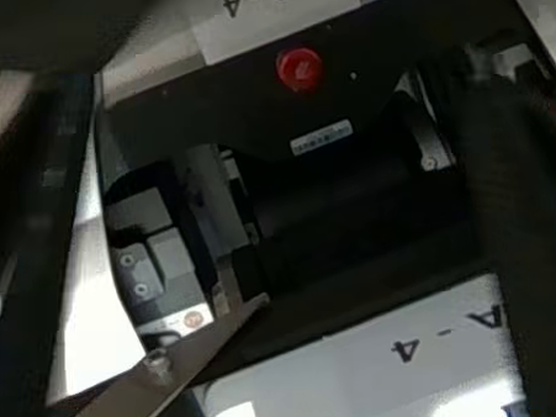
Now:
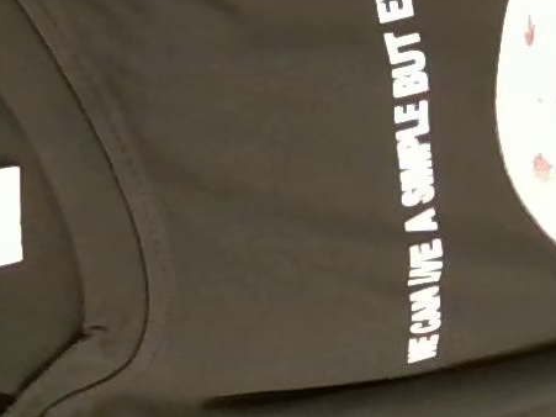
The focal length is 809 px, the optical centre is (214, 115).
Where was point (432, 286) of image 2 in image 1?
out of view
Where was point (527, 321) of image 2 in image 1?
out of view
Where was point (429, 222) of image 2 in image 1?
out of view
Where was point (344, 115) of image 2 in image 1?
out of view
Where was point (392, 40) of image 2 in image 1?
out of view
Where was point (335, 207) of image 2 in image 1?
out of view
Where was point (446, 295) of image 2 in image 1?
out of view
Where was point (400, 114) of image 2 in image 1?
out of view
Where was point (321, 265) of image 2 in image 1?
out of view
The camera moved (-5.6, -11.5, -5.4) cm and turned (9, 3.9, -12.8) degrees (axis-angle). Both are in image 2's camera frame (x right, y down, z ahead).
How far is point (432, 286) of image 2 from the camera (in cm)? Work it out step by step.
In image 1: out of view, so can't triangulate
Depth by eye: about 21.4 cm
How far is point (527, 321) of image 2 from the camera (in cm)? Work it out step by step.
In image 1: out of view, so can't triangulate
Depth by eye: about 22.4 cm
